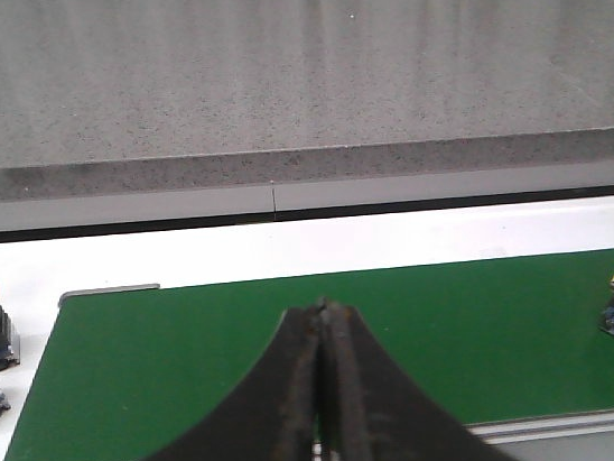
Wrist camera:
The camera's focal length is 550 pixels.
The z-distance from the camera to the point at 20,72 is 75 centimeters.
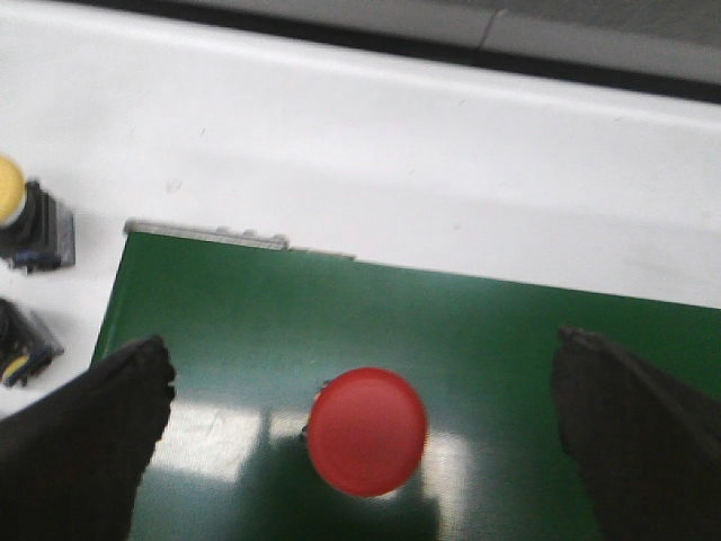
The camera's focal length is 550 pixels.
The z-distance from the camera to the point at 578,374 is 9 centimeters.
